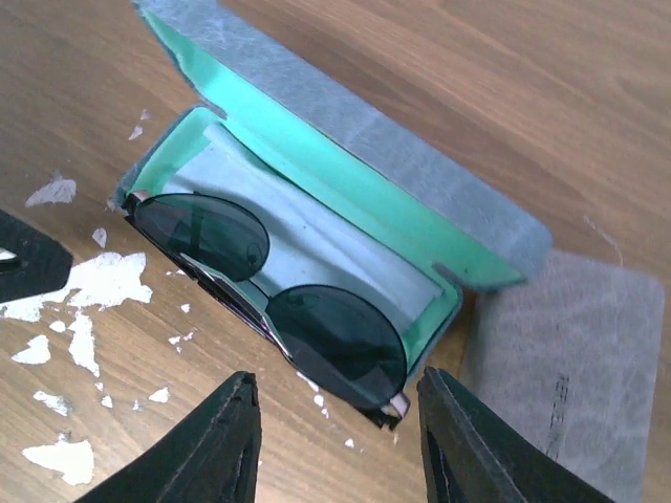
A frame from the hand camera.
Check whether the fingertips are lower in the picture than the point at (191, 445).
no
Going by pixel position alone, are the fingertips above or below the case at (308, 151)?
below
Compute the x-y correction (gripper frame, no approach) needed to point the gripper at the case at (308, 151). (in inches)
0.5 in left / 1.3 in up
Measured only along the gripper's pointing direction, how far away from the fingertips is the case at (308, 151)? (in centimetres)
10.6 cm
